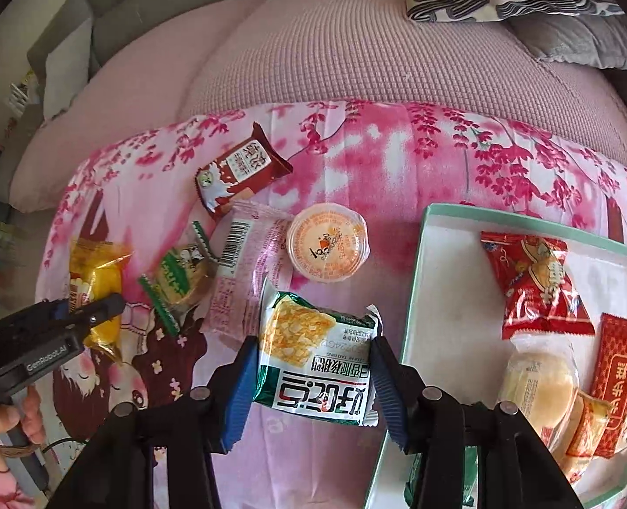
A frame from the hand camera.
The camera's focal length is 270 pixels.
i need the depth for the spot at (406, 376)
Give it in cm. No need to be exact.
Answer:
8 centimetres
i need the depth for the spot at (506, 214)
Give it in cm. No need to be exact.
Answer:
14 centimetres
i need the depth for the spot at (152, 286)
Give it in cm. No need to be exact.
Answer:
20 centimetres
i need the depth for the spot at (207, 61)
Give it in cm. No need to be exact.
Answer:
34 centimetres
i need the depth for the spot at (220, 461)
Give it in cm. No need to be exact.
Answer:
16 centimetres
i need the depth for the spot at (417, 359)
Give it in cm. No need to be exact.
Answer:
16 centimetres
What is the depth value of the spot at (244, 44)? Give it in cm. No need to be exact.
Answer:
30 centimetres
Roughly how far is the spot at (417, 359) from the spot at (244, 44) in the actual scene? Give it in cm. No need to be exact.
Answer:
45 centimetres
